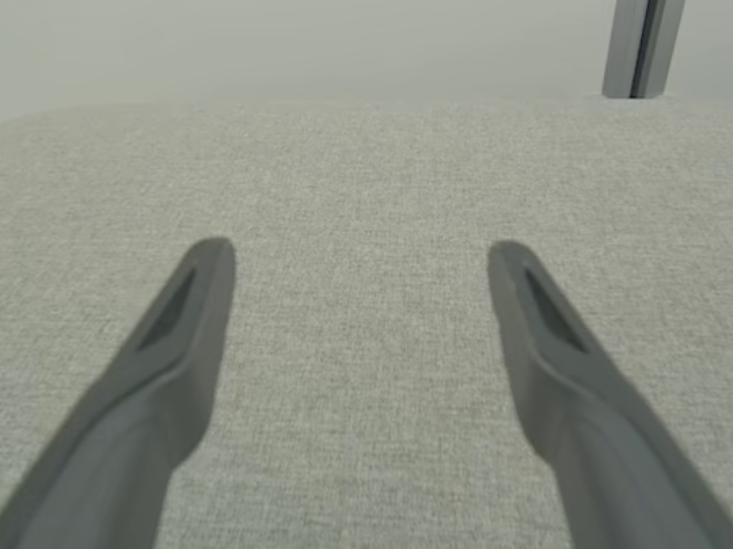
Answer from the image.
quick q: the surface at x=646, y=37 under 30 cm from the cam? (yes/no) Answer: no
Calculate the distance from the surface at x=517, y=294 to the surface at x=577, y=385. Answer: My estimate is 1.9 cm.
How much distance separates the camera from the surface at x=520, y=110? Answer: I'd estimate 39.6 cm.
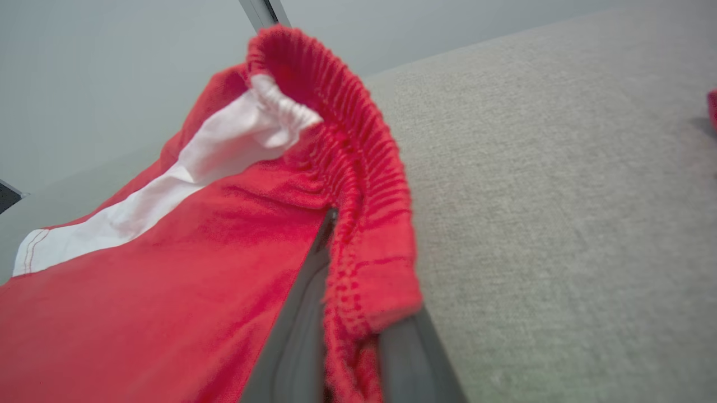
quick q: the surface at x=566, y=156 under 5 cm from the cam? (yes/no) Answer: no
Calculate the distance from the surface at x=428, y=62 to the surface at x=146, y=95. Answer: My estimate is 63.0 cm.
How much distance separates the camera from the surface at x=520, y=159? Answer: I'd estimate 13.4 cm.
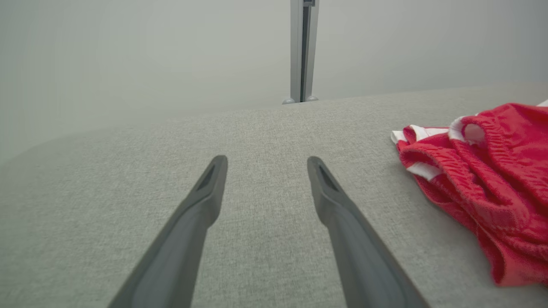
quick q: the surface at x=273, y=183 under 39 cm from the cam? (yes/no) Answer: yes
Calculate the distance from the surface at x=73, y=191 to the surface at x=388, y=96. Answer: My estimate is 42.1 cm.
How much distance separates the camera from the surface at x=277, y=191? Answer: I'd estimate 17.5 cm.
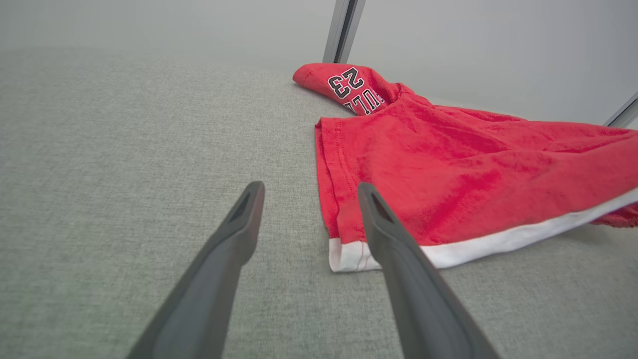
quick q: the surface at x=554, y=306 under 30 cm from the cam? (yes/no) Answer: yes
Calculate the distance from the surface at x=571, y=16 to the surface at x=155, y=84. Answer: My estimate is 94.5 cm.
How much distance separates the camera from the surface at x=57, y=187? Answer: I'd estimate 14.2 cm.
